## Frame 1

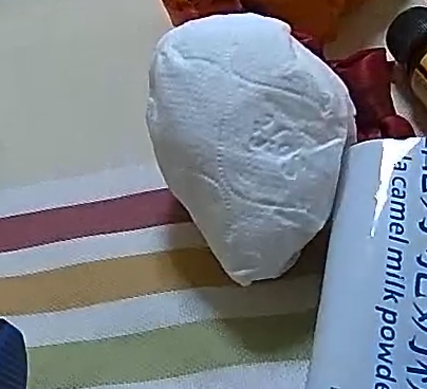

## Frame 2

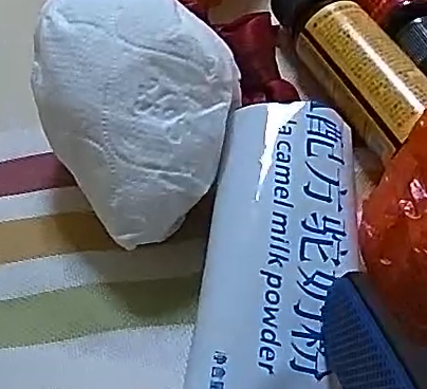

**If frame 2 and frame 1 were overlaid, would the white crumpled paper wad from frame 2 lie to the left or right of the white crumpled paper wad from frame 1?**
left

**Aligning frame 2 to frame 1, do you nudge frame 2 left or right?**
right

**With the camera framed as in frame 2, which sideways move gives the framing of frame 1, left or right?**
left

